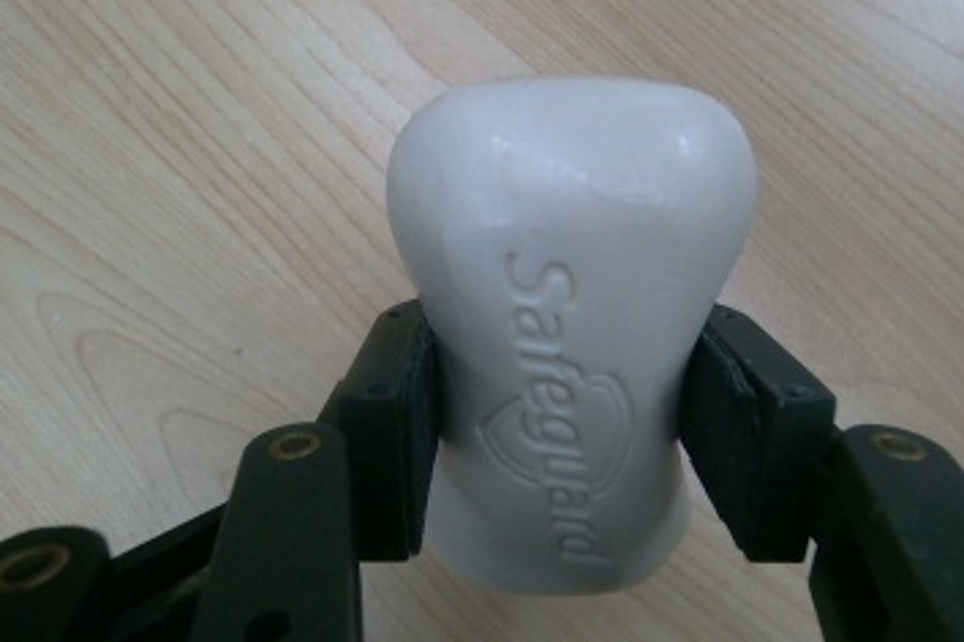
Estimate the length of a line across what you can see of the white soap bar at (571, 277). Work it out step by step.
True size ≈ 7.8 cm
Opposite edges: (571, 80), (571, 591)
Size in pixels = 591 − 80 = 511 px
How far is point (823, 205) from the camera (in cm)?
15.4
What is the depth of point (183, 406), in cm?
14.7
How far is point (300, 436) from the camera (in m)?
0.070
